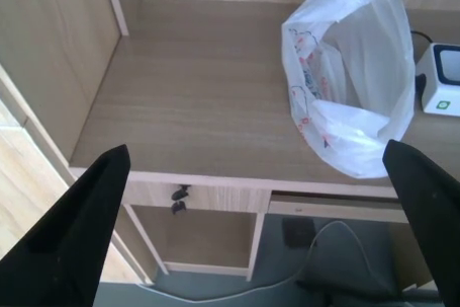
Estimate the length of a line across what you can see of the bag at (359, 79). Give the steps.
Actual size ≈ 18.4 cm
Edges: (287, 79), (414, 79)
Size in the image = 414 - 287 = 127 px
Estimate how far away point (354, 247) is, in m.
1.19
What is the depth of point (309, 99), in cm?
48.9
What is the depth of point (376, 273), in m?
1.14
